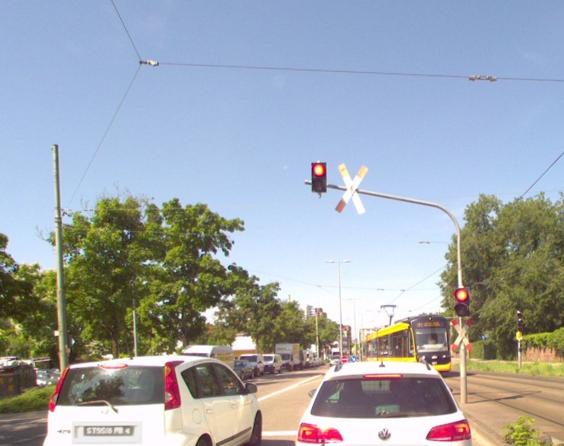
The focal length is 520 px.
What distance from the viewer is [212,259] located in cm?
4123

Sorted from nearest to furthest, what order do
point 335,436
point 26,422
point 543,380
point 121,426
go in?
point 335,436 → point 121,426 → point 26,422 → point 543,380

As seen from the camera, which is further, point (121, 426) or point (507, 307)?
point (507, 307)

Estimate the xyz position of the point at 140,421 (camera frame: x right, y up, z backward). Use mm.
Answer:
(-1448, -2028, -5418)

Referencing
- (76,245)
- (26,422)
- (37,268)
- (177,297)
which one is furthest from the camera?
(37,268)

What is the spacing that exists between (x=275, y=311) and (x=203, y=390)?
167 feet

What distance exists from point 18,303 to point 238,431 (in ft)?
87.9

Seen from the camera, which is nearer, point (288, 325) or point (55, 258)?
point (55, 258)

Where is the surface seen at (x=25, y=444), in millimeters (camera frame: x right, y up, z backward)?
(-4964, -4298, -10491)

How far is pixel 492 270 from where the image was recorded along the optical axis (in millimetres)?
52690

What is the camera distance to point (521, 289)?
4704 cm

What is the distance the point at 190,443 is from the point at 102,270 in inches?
819

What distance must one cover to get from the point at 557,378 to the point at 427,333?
897cm

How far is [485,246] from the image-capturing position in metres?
53.2

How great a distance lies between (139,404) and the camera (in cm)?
547

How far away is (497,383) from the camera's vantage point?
19.0m

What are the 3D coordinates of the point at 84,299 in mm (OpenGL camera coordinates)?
(-8183, -3396, -23845)

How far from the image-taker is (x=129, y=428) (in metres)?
5.53

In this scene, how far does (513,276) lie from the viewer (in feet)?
165

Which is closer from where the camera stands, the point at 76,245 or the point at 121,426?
the point at 121,426

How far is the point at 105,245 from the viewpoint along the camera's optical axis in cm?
2519

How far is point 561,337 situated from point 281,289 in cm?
2980

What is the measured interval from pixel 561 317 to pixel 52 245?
48.9 m
